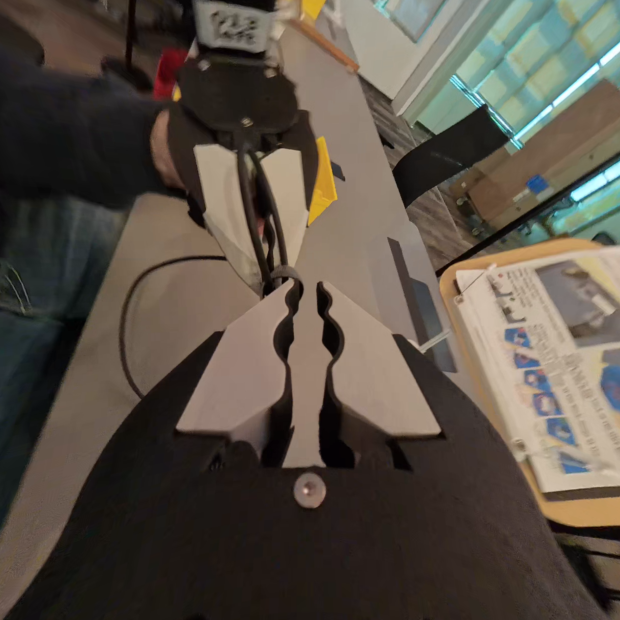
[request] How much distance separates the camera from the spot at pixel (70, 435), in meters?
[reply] Approx. 0.24m
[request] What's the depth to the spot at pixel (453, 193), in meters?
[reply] Approx. 3.95m
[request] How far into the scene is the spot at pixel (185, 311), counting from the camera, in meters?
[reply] Approx. 0.35m
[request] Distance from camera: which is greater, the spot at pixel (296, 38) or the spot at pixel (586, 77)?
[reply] The spot at pixel (586, 77)
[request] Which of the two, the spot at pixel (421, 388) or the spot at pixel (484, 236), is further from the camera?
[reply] The spot at pixel (484, 236)
